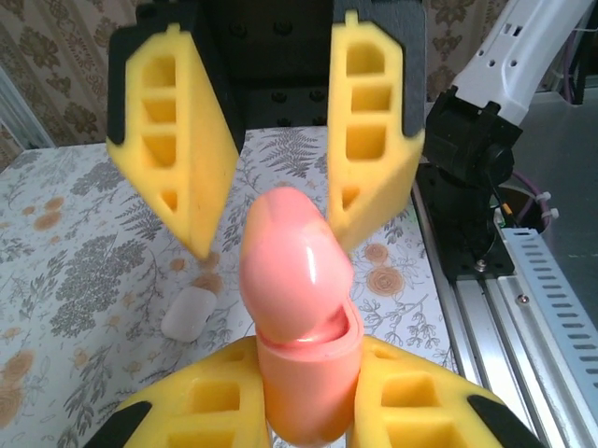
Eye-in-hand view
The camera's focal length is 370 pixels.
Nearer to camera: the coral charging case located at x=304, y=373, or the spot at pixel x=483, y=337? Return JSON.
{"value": "coral charging case located at x=304, y=373"}

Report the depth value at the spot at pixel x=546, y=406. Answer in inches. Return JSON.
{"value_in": 11.5}

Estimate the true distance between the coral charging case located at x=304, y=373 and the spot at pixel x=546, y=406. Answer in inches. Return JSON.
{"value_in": 12.9}

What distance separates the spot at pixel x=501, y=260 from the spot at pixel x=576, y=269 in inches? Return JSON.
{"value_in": 3.0}

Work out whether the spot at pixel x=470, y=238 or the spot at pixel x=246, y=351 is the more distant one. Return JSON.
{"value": "spot at pixel x=470, y=238"}

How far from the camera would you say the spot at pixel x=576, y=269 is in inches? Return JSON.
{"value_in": 15.0}

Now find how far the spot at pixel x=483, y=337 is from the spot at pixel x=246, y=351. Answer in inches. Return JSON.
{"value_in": 12.9}

